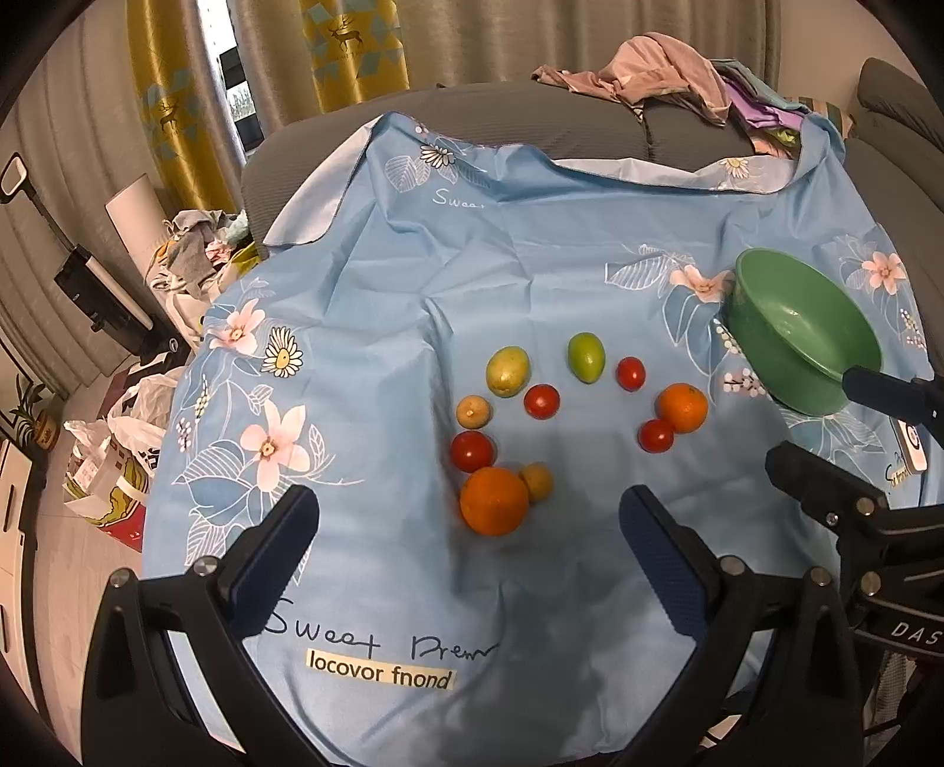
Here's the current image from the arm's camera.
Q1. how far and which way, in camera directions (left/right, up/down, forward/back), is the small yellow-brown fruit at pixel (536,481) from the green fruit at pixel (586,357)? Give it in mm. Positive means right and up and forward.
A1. (-52, -88, -57)

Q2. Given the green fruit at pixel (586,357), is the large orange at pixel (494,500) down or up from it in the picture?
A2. down

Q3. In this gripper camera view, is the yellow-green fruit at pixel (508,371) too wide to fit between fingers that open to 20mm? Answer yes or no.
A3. Yes.

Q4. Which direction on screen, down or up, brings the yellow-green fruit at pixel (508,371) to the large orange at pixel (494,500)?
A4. down

